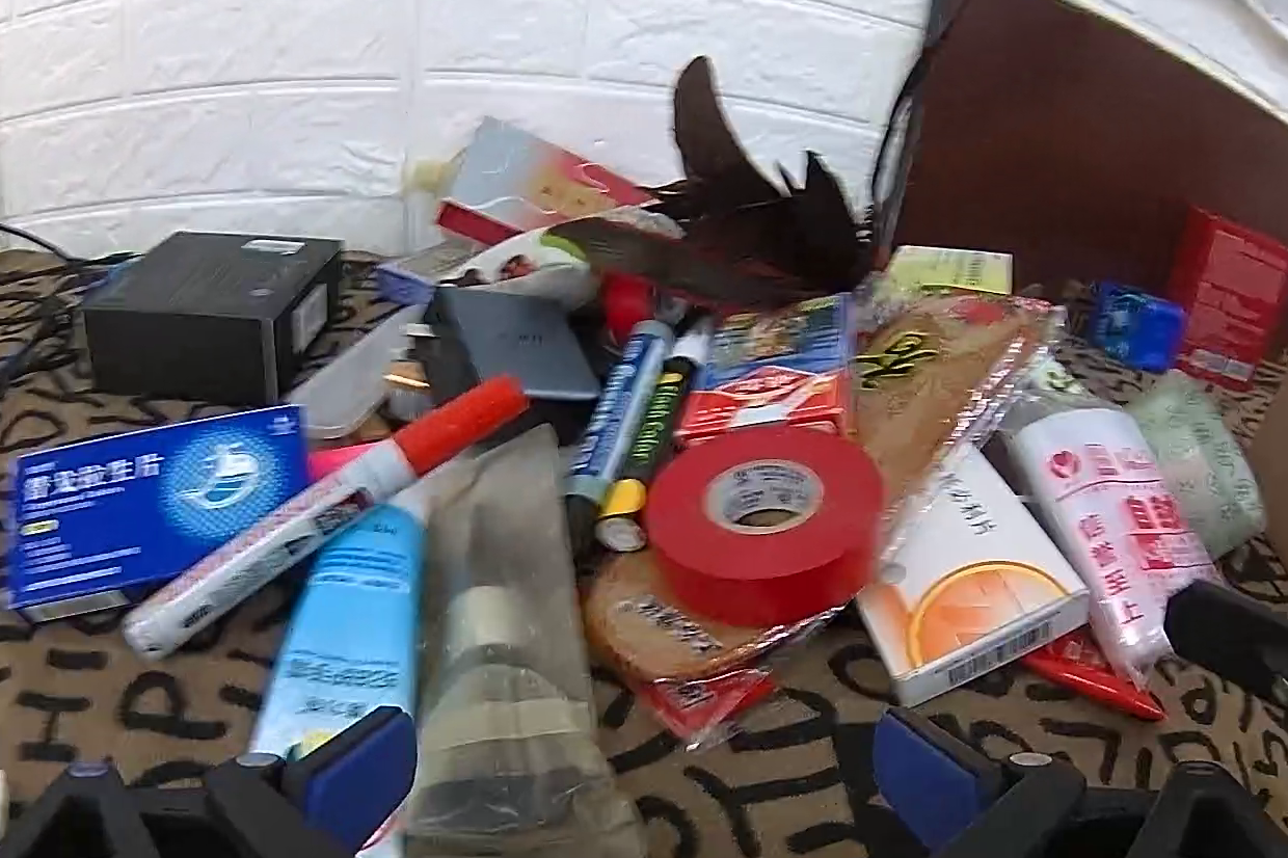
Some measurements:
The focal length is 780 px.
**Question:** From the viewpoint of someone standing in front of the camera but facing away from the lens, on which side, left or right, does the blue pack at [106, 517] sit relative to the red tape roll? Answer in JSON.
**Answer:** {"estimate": "left"}

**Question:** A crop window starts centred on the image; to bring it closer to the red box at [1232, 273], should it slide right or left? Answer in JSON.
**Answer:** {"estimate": "right"}

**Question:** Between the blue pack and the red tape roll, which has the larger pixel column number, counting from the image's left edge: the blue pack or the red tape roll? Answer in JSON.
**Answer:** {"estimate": "the red tape roll"}

